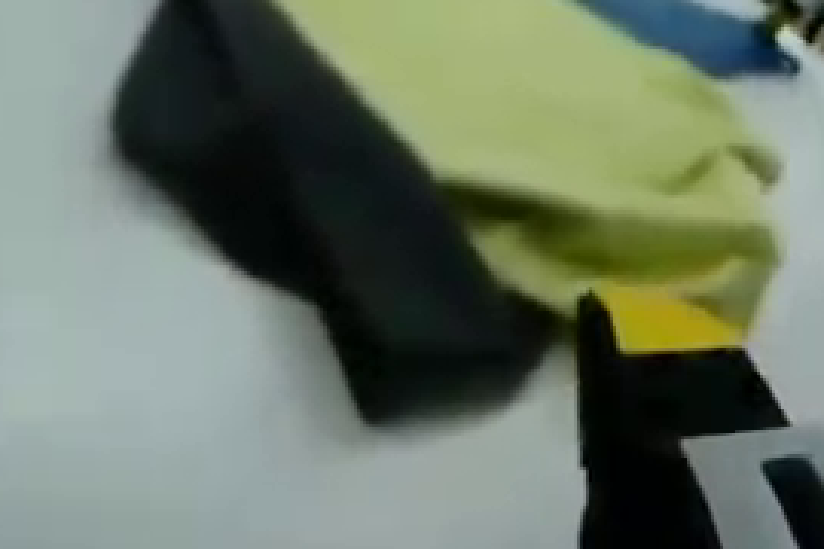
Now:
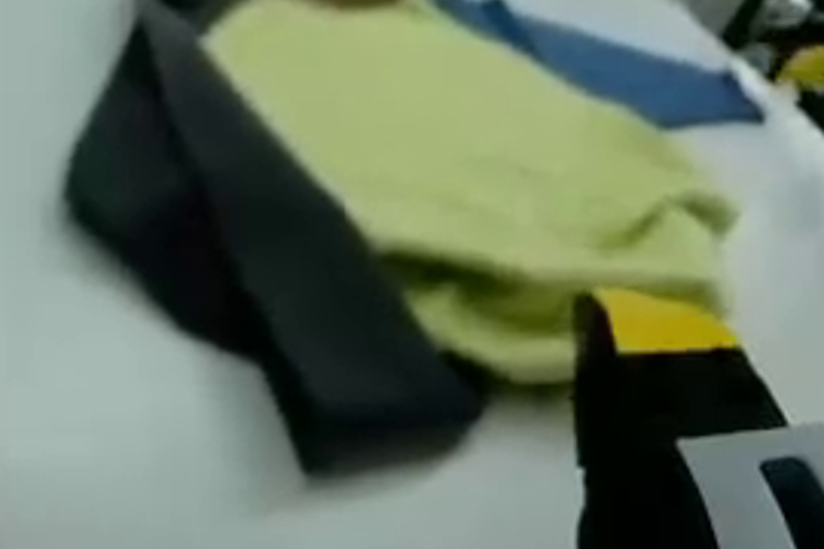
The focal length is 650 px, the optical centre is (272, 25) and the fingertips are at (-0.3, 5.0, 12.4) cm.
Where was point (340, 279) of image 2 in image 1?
[400, 213]
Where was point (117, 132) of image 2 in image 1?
[166, 62]
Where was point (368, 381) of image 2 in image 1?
[430, 320]
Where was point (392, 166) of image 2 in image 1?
[448, 101]
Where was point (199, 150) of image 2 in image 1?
[253, 79]
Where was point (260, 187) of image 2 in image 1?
[317, 117]
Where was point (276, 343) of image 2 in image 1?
[334, 279]
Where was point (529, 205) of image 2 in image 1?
[584, 146]
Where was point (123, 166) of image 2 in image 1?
[174, 95]
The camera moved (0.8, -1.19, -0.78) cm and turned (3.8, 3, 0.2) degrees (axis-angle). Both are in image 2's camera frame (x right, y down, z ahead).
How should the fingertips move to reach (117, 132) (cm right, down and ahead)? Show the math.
Match in image 1: (166, 62)
Lens distortion: too large to triangulate
Estimated depth ≈ 25.1 cm
Right of the camera ≈ -6.2 cm
Down from the camera ≈ 4.3 cm
Offset = (right, down, depth) − fingertips = (-6.2, 4.3, 25.1) − (-0.3, 5.0, 12.4) = (-5.9, -0.7, 12.7) cm
Between the fingers? no
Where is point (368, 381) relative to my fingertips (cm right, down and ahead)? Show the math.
Match in image 1: (430, 320)
Lens distortion: too large to triangulate
Estimated depth ≈ 16.9 cm
Right of the camera ≈ 2.8 cm
Down from the camera ≈ 10.5 cm
Offset = (right, down, depth) − fingertips = (2.8, 10.5, 16.9) − (-0.3, 5.0, 12.4) = (3.1, 5.5, 4.5) cm
Between the fingers? no
